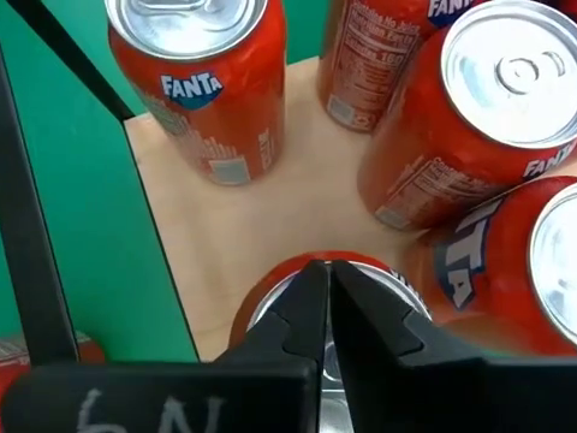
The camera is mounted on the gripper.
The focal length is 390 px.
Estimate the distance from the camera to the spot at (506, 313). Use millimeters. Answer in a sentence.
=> The spot at (506, 313) appears at a camera distance of 119 millimeters.
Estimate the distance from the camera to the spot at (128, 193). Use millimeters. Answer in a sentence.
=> The spot at (128, 193) appears at a camera distance of 282 millimeters.
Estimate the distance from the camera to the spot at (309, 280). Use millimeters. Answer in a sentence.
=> The spot at (309, 280) appears at a camera distance of 90 millimeters.
